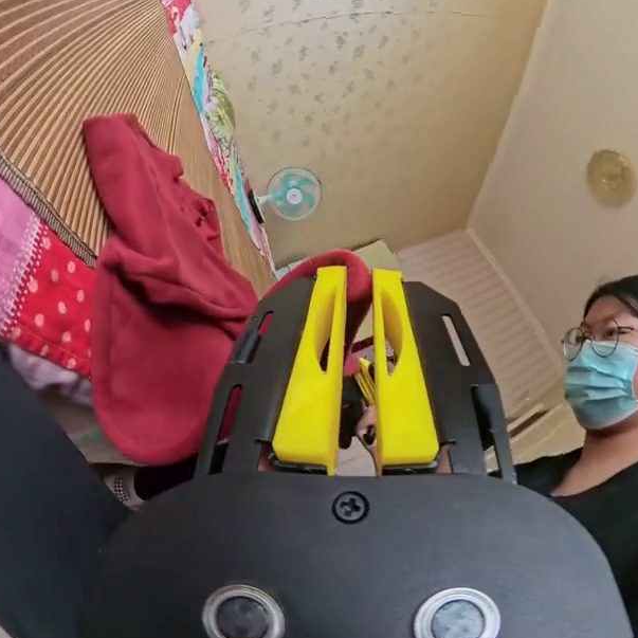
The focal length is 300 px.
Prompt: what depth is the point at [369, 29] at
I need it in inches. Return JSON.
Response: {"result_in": 51.4}

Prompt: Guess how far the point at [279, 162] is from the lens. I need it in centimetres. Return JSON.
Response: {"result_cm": 207.8}

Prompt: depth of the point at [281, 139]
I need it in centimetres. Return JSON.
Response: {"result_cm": 190.7}

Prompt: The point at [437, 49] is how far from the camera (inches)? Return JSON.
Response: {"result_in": 59.1}

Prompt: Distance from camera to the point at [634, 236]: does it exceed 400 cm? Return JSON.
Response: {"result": false}

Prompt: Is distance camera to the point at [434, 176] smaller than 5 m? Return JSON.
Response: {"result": true}

